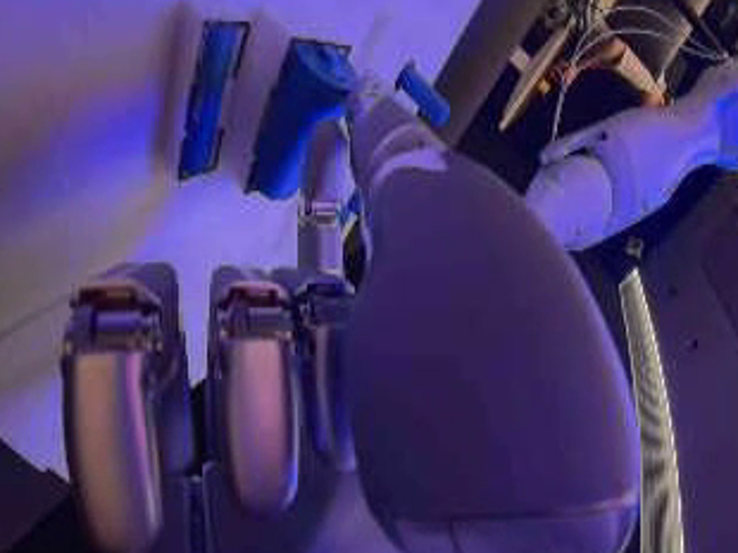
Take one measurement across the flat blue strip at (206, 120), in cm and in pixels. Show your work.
True size ≈ 5.6 cm
Opposite edges: (194, 178), (227, 22)
Size in the image = √((227 - 194)² + (178 - 22)²) = 159 px
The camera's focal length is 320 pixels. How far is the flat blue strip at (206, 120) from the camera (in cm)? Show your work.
Depth = focal length · true size / size in the image = 320 · 5.6 / 159 = 11.3 cm
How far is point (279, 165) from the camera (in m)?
0.139
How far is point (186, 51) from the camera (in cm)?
9.7
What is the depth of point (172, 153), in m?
0.120
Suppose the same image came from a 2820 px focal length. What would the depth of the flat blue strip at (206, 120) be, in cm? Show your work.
Depth = focal length · true size / size in the image = 2820 · 5.6 / 159 = 99.3 cm
